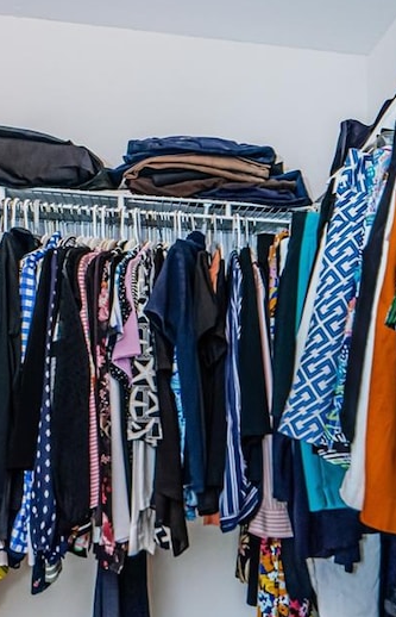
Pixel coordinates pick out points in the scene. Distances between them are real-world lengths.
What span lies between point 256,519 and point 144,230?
3.18ft

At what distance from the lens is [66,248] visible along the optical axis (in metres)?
1.16

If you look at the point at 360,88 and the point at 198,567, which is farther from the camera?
the point at 360,88

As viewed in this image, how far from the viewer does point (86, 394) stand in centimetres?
102

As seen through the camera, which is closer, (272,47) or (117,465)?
(117,465)

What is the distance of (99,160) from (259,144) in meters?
0.60

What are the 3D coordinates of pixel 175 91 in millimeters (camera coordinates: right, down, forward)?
(-74, -706, 1658)

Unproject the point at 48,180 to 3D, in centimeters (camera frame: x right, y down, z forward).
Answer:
(-41, -33, 131)

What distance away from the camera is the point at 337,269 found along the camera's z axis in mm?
808

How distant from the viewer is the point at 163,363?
104 cm

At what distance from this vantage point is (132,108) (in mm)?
1628

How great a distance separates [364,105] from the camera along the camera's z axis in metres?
1.76

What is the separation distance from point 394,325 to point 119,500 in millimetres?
742

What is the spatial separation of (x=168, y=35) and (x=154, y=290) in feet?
3.46

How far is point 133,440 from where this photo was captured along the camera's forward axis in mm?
1005

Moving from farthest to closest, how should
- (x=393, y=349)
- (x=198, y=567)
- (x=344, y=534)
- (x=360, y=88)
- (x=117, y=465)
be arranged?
1. (x=360, y=88)
2. (x=198, y=567)
3. (x=117, y=465)
4. (x=344, y=534)
5. (x=393, y=349)

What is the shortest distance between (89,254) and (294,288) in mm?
513

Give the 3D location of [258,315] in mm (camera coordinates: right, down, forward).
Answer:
(148, 27, 1106)

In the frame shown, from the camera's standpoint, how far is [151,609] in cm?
147

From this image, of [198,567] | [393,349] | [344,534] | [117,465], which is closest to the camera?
[393,349]

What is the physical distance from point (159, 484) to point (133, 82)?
51.7 inches

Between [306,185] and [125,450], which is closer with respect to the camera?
[125,450]

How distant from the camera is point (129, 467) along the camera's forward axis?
3.35 ft
